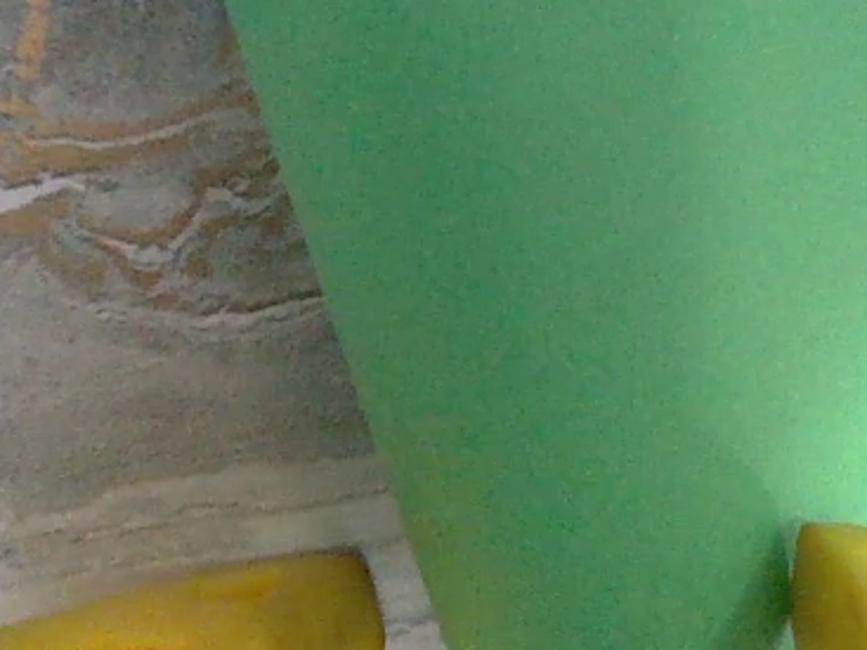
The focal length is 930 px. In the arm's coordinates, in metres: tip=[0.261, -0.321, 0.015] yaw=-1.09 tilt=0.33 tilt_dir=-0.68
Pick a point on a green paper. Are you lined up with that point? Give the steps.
Green paper: pixel (707, 15)
Going straight down, the gripper lands at: (560, 579)
Error right in the picture ≈ 0.013 m
Error up in the picture ≈ 0.054 m
Picture right, in the arm's axes = (cos(yaw), sin(yaw)) = (cos(-1.09), sin(-1.09)) = (0.462, -0.887)
Picture up, in the arm's axes = (-sin(yaw), cos(yaw)) = (0.887, 0.462)
Move = error right * picture right + error up * picture up = 0.013 * (0.462, -0.887) + 0.054 * (0.887, 0.462) = (0.054, 0.013) m
New position = tip + move = (0.261, -0.321) + (0.054, 0.013) = (0.315, -0.308) m
Length of the move = sqrt(0.054^2 + 0.013^2) = 0.056 m
Lined up (within 0.02 m)? 0.056 >= 0.02, so no
